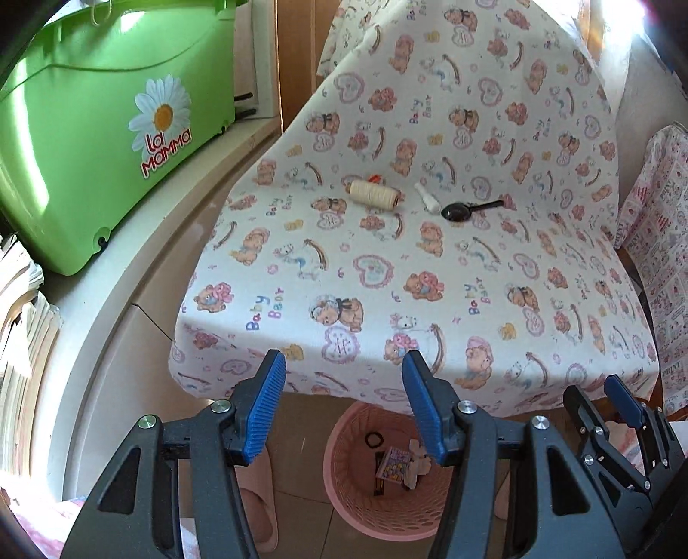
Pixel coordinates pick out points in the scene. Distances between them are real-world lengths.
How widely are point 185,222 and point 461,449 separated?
1.071ft

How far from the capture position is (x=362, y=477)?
1.434 ft

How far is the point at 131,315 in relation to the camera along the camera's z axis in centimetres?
20.0

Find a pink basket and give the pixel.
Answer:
[344,473]

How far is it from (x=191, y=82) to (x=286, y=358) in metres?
0.359

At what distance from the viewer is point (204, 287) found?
7.73 inches

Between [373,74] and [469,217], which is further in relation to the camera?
[469,217]

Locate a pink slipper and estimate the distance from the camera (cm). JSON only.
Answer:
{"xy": [257, 494], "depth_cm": 35.2}

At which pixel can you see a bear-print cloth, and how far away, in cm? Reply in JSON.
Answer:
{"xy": [430, 301], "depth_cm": 19.6}

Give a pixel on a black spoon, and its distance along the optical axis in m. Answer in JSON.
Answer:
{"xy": [469, 210], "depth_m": 0.266}

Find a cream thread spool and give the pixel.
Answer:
[372,196]

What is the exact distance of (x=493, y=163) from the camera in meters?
0.270

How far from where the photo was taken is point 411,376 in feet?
0.316

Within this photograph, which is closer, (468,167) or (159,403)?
(159,403)

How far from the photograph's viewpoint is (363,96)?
227mm

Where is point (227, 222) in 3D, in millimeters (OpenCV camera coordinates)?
(-119, -67, 249)

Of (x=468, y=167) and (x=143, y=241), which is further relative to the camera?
(x=468, y=167)

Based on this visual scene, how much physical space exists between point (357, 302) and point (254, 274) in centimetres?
8.5

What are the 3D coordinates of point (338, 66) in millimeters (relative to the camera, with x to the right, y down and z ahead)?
(-4, -224, 200)

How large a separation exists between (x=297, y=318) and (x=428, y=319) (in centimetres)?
9.5

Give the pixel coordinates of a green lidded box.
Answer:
(107, 142)

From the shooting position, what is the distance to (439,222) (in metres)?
0.257

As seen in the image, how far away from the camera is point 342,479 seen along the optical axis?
13.98 inches
